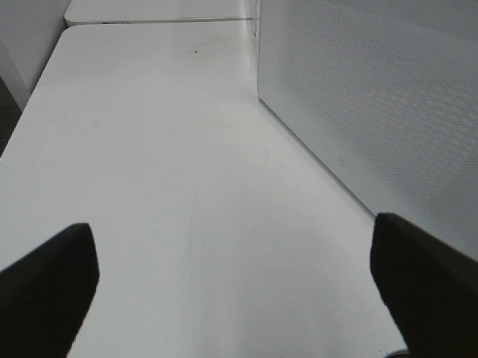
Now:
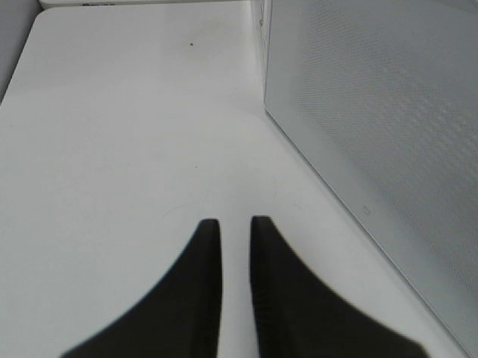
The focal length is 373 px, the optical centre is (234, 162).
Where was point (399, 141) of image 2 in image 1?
[359, 84]
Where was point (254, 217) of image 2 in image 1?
moved
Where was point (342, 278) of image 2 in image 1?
[323, 221]
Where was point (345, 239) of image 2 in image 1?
[326, 193]
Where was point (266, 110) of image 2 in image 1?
[259, 97]
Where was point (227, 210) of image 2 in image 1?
[224, 172]
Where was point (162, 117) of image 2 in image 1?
[169, 105]
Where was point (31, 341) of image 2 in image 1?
hidden
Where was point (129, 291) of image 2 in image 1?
[139, 232]
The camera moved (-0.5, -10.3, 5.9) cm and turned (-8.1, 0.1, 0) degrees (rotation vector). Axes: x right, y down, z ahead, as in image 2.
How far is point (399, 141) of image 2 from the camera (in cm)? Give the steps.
In image 1: (359, 84)
Lens distortion: small
With the camera's turn undone = (359, 84) rotated by (8.1, -0.1, 0) degrees = (363, 27)
Disparity in y = 27 - 141 = -114 px
Pixels from centre = 27 - 162 = -135 px
Depth = (focal length × move down - pixels from centre × move ahead) / disparity = (373 × (-10.3) - (-135) × 5.9) / (-114) = (-3841.9 - (-796.5)) / (-114) = -3045.4 / (-114) = 26.7 cm
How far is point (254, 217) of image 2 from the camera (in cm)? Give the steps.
In image 1: it moved, so can't triangulate
Depth ≈ 10.6 cm
